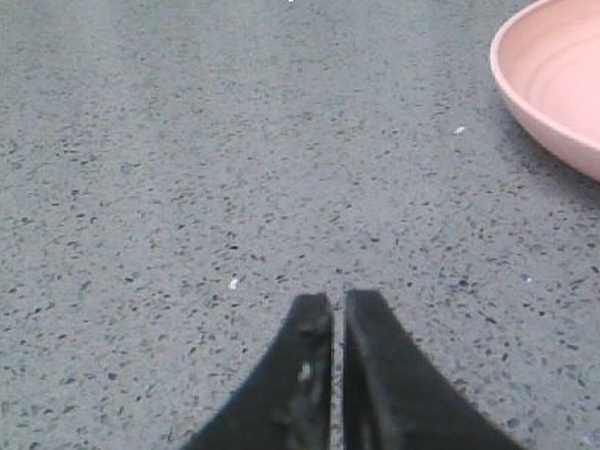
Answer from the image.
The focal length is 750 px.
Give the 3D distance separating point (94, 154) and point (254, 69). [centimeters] 9.9 centimeters
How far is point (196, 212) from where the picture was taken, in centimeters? 26.8 centimeters
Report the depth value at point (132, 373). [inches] 8.1 inches
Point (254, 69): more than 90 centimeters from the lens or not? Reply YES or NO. NO
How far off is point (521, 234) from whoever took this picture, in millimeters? 235 millimeters
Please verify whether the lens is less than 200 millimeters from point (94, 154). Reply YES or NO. NO
